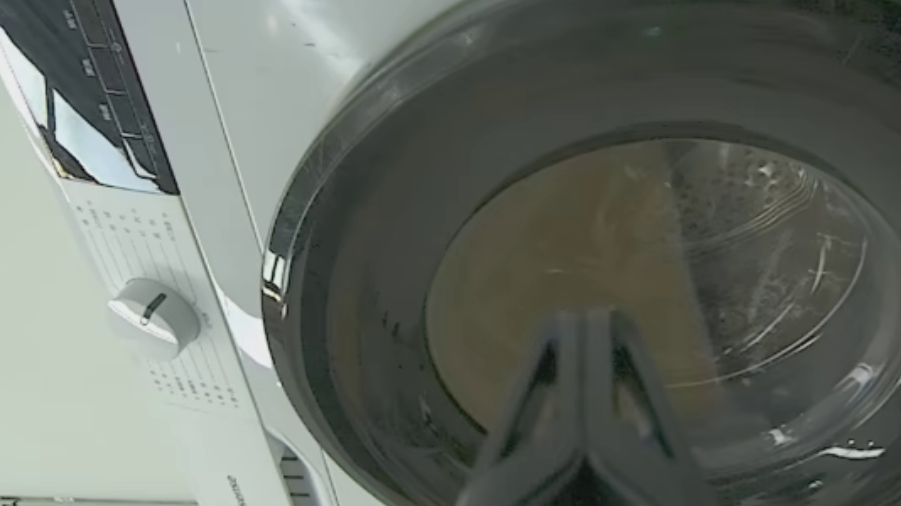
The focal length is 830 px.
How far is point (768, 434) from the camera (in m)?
0.621
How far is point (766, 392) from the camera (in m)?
0.615
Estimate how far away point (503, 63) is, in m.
0.362
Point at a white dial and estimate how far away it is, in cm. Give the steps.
Position in the image: (156, 319)
Edge pixels: (123, 288), (182, 348)
Span in the image = sqrt((182 - 123)^2 + (348 - 288)^2) = 84 px
True span: about 5.2 cm
Distance from the camera = focal length * true span / span in the image = 830 * 5.2 / 84 = 51.4 cm
